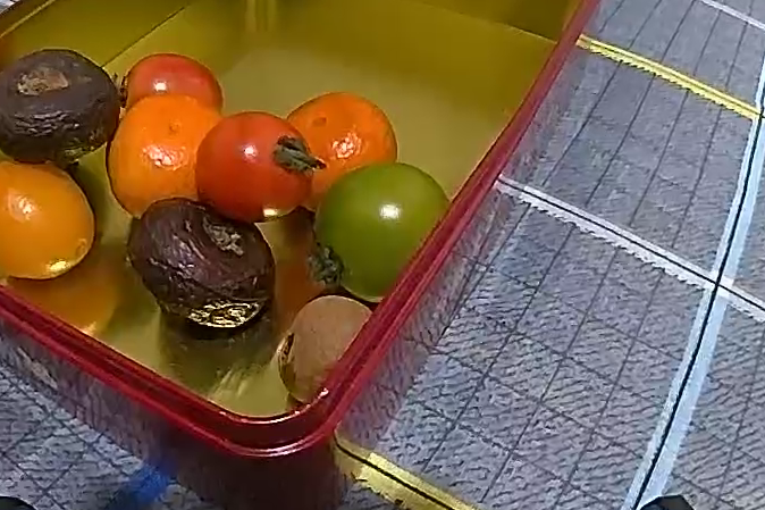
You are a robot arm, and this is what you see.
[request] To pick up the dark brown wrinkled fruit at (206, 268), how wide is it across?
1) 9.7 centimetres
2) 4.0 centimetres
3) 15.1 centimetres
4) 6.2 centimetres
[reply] 2
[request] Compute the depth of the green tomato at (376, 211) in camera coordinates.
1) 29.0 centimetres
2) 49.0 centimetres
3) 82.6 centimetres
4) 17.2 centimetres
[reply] 4
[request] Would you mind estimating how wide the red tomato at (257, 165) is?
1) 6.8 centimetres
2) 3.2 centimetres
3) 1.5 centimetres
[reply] 2
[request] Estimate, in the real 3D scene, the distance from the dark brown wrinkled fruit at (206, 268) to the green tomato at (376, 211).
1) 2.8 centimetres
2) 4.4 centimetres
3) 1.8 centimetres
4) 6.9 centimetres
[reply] 2
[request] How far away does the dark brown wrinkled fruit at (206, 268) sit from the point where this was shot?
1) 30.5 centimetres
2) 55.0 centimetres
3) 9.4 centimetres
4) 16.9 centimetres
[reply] 4
